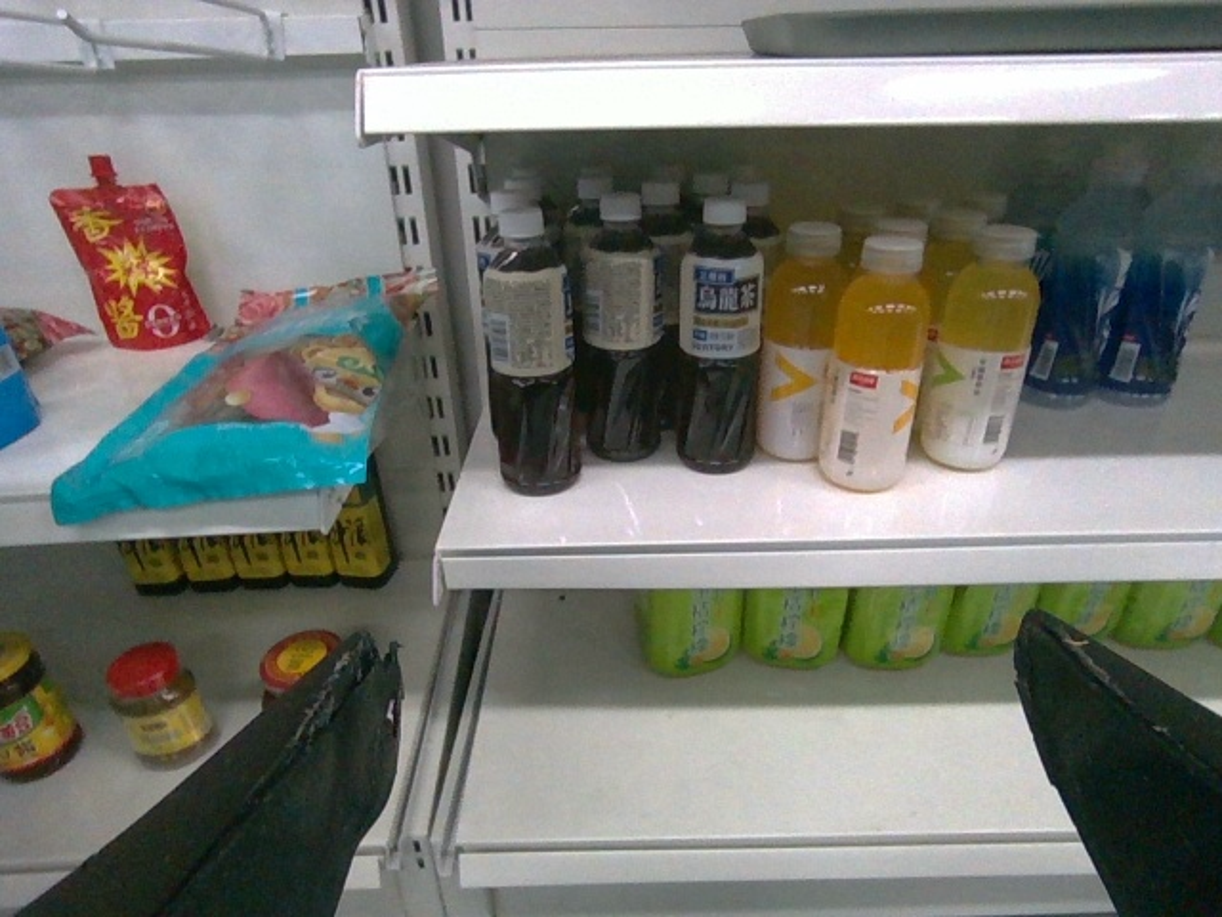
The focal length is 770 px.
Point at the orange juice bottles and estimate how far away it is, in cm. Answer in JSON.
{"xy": [879, 365], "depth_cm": 54.4}
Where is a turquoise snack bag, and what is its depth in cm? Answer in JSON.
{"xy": [231, 409], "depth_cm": 52.6}
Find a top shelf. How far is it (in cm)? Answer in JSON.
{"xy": [764, 92], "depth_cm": 39.4}
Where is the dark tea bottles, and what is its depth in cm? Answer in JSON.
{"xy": [621, 344], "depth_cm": 59.8}
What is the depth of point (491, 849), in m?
0.645
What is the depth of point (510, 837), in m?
0.644
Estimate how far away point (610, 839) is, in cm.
64.1
